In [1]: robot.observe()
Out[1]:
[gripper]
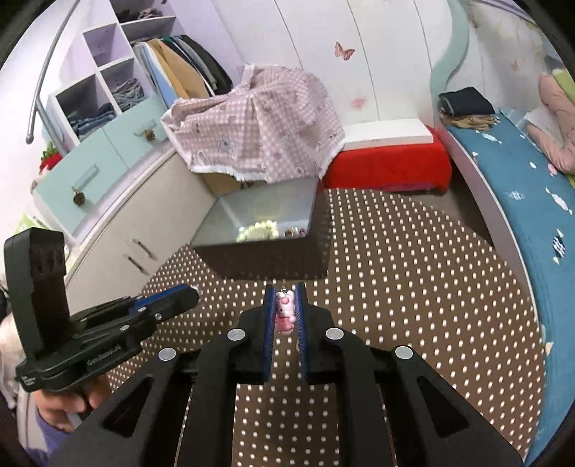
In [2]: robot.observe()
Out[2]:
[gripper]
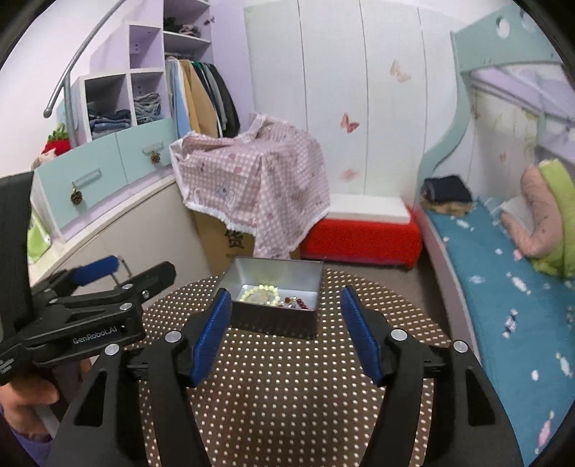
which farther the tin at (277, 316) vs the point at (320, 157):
the point at (320, 157)
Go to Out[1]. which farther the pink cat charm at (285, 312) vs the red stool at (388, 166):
the red stool
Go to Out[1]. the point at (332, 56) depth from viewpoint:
96.7cm
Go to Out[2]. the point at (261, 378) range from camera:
24.6cm
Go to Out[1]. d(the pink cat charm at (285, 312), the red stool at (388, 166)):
119.9cm
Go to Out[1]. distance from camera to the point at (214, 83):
102.6cm
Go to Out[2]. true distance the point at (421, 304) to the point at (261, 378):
121.7cm
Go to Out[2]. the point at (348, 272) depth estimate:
141.5cm
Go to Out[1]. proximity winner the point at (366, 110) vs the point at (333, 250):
the point at (333, 250)
